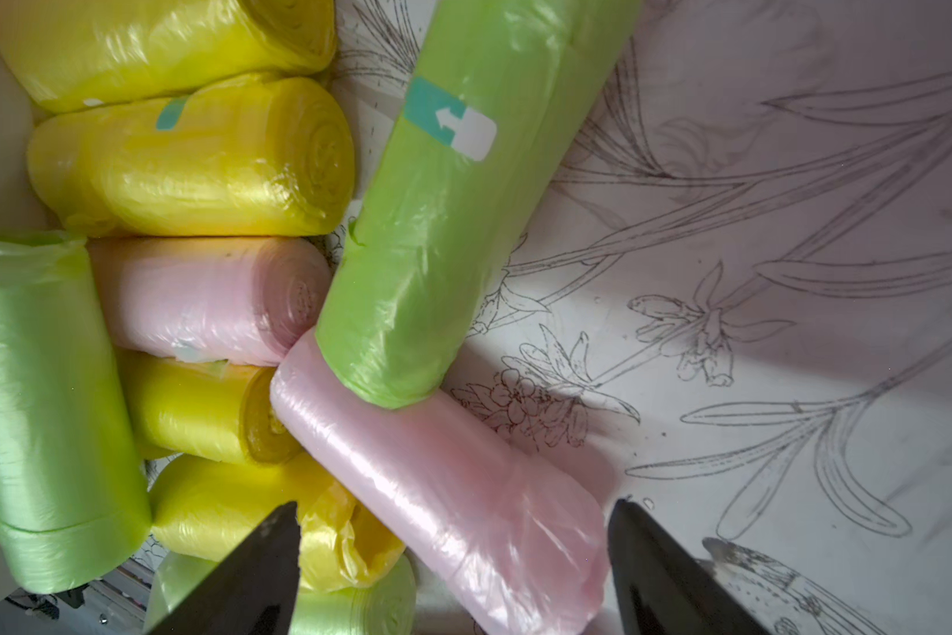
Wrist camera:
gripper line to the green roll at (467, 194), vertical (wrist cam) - up: 6.6 cm
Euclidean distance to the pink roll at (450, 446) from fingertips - 4.5 cm
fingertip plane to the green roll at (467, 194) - 4.4 cm
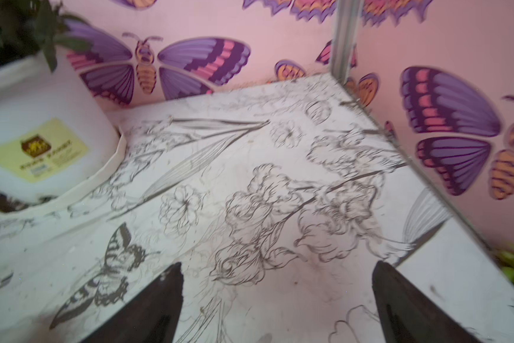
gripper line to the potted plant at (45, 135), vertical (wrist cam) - up: 1.9 cm
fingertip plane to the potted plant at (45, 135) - 13.3 cm
